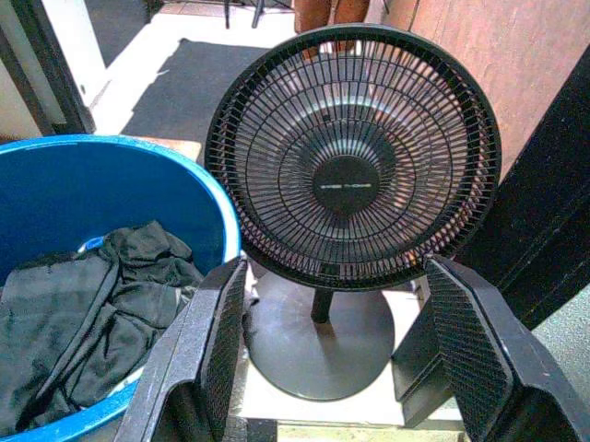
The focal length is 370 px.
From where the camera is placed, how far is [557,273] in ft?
1.123

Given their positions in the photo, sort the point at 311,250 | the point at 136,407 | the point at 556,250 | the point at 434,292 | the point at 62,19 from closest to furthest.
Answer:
the point at 136,407 < the point at 434,292 < the point at 556,250 < the point at 311,250 < the point at 62,19

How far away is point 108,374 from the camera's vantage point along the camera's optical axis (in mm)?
355

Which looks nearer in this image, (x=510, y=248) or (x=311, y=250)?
(x=510, y=248)

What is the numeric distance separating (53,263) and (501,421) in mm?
459

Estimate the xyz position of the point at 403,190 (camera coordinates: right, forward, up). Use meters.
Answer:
(0.125, 0.448, 0.030)

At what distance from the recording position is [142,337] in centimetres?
38.0

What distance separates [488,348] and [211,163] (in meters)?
0.400

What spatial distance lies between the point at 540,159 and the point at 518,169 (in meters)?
0.032

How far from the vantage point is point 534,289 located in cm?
36.9

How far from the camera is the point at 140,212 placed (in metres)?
0.450

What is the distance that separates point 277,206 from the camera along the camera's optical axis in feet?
1.538

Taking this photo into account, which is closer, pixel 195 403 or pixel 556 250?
pixel 195 403

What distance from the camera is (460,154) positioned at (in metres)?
0.417

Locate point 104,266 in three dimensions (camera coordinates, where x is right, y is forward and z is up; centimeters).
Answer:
(-21.3, 40.6, -5.6)

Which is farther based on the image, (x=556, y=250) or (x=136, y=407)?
(x=556, y=250)

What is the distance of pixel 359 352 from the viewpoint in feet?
2.511

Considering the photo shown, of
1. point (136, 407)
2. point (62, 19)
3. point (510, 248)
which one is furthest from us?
point (62, 19)

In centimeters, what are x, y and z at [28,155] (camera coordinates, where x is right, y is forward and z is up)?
(-27.7, 37.8, 6.1)

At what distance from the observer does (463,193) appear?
1.442ft

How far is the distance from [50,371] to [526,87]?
0.618m

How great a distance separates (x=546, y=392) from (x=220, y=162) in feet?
1.346

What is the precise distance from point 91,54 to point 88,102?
15.1 centimetres
